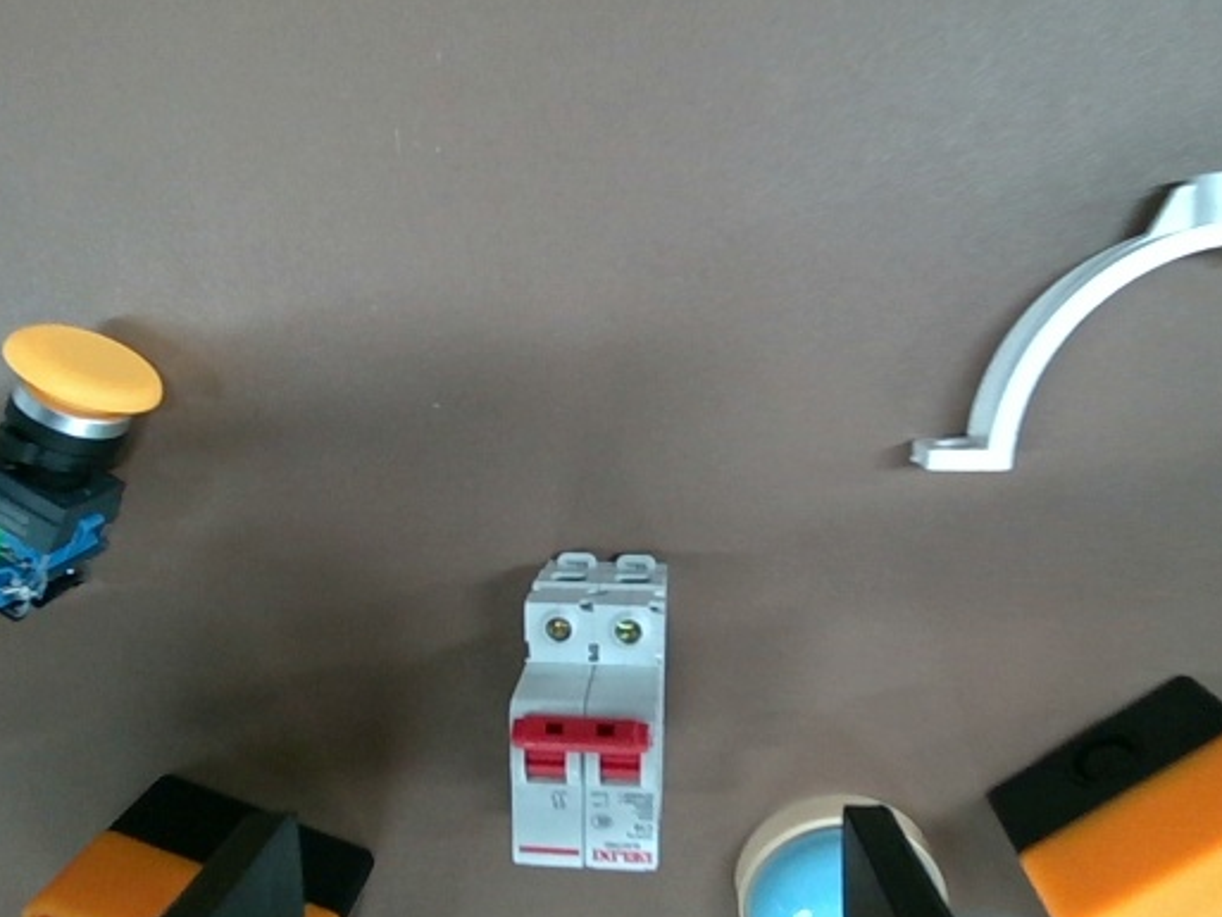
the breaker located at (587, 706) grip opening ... 0.036 metres
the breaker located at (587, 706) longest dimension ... 0.083 metres
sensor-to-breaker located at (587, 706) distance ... 0.218 metres
